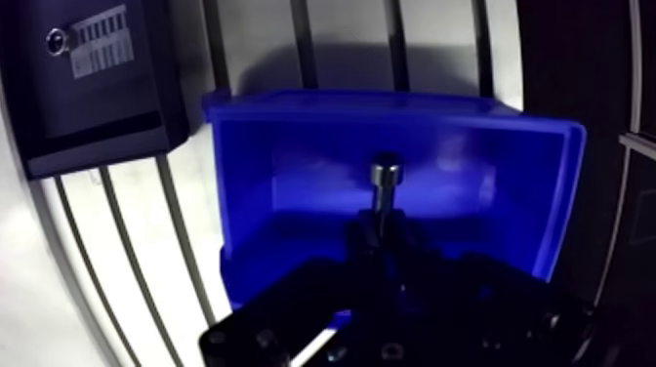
the spot at pixel [476, 96] depth (from camera):
0.19 metres
the spot at pixel [587, 90] ↔ the white label seen at [100, 40] distance:
1.36 metres
proximity winner the spot at pixel [587, 90] vs the blue bin seen at [293, 166]:
The blue bin seen at [293, 166]
deeper object, the spot at pixel [524, 273] vs the white label seen at [100, 40]:
The white label seen at [100, 40]
the spot at pixel [163, 37] distance from viewpoint:
0.18 metres
